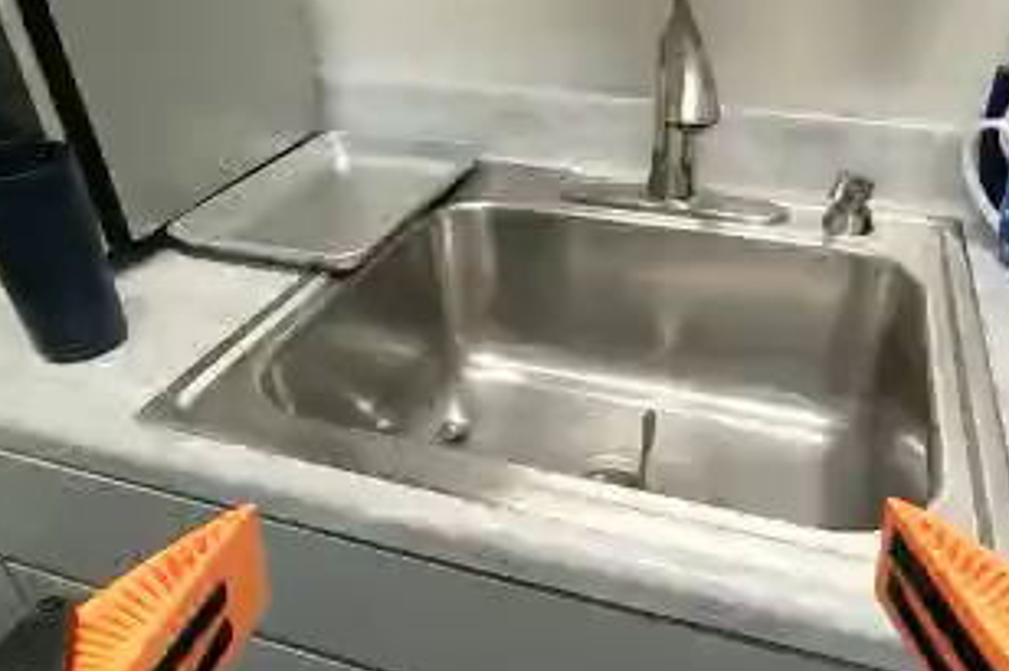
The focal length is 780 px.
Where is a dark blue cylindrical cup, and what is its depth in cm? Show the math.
Location: (37, 253)
Endpoints: (0, 147), (91, 358)
Span in pixels = √((91 - 0)² + (358 - 147)²) = 230 px
True span ≈ 18.1 cm
Depth = focal length × true span / span in pixels = 780 × 18.1 / 230 = 61.4 cm
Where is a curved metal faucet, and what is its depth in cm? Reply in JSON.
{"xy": [689, 109], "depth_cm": 81.0}
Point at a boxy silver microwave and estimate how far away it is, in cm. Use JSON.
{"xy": [191, 34], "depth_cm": 79.1}
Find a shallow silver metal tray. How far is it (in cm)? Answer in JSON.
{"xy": [322, 201], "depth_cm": 91.7}
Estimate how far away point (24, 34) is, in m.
0.623
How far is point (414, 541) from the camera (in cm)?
51.5
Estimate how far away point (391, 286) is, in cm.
82.9
